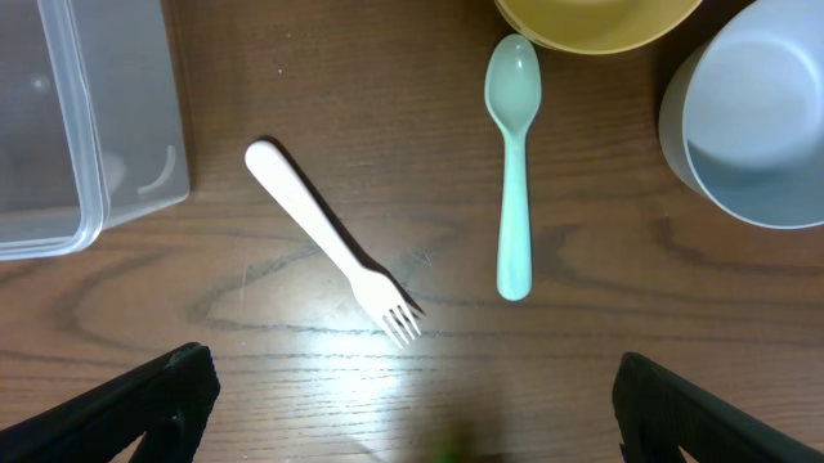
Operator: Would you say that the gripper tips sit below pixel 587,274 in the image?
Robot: yes
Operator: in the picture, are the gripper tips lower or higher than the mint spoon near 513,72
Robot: lower
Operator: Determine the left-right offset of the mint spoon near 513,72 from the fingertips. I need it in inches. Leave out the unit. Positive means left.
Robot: -2
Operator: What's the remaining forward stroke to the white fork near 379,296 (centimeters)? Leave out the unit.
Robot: 16
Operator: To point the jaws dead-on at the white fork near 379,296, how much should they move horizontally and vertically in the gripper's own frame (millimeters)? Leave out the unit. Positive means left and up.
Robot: [20, -84]
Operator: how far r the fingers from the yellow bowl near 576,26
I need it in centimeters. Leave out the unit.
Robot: 23
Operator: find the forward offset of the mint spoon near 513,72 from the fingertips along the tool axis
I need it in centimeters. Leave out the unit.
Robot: 19
